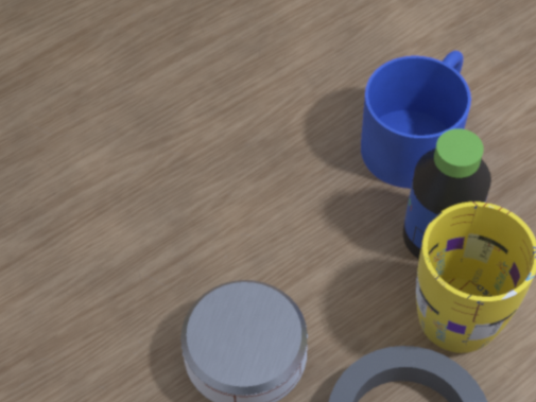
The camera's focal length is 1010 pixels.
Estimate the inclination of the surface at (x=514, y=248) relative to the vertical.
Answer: 2°
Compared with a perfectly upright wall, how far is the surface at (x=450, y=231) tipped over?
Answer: 2°
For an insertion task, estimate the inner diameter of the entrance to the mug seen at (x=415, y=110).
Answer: 7.2 cm
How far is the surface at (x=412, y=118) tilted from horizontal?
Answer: 0°
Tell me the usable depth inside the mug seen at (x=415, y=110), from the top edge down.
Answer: 6.1 cm
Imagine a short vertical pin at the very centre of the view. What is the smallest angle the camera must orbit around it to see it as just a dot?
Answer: 33°
